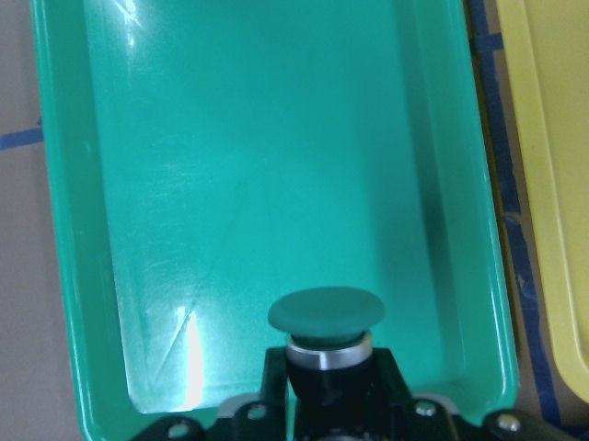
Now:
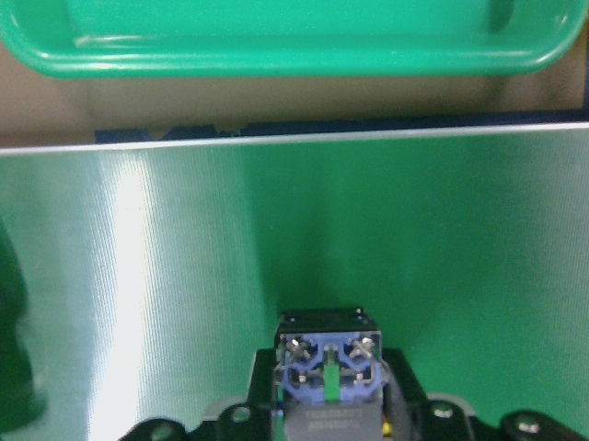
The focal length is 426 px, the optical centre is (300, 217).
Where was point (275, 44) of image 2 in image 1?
hidden
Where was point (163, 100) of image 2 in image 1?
out of view
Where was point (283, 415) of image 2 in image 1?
moved
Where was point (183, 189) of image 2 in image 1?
out of view
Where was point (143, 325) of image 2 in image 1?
out of view
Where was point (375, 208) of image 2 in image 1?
out of view
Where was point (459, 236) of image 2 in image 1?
out of view
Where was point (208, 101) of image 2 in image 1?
out of view
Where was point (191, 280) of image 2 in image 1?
out of view
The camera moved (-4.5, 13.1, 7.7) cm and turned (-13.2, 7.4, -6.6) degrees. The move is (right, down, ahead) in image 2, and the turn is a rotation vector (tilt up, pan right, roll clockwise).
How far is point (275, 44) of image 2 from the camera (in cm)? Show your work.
Match in image 1: hidden, so can't triangulate
Estimated depth ≈ 18.9 cm
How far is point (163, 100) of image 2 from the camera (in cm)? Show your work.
Match in image 1: out of view, so can't triangulate
Estimated depth ≈ 20.6 cm
